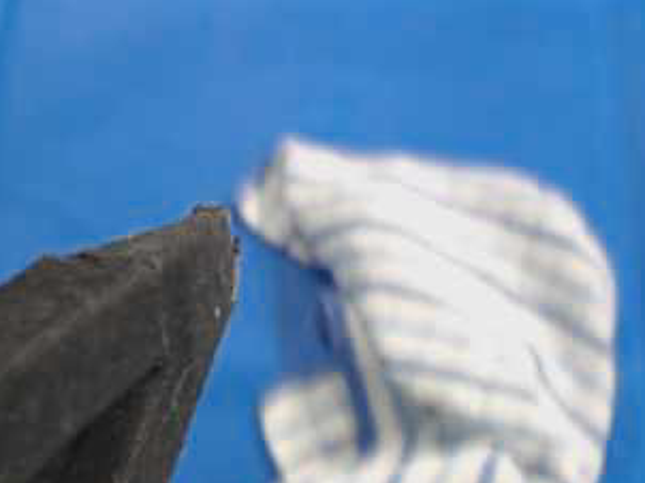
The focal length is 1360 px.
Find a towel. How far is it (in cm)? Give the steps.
Location: (451, 396)
Opposite edges: (266, 396), (606, 447)
Span in the image = sqrt((606 - 266)**2 + (447 - 396)**2) = 344 px
True span ~ 12.2 cm
Depth = focal length * true span / span in the image = 1360 * 12.2 / 344 = 48.2 cm
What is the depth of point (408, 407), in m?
0.473
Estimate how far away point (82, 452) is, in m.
0.137
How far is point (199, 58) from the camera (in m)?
0.579
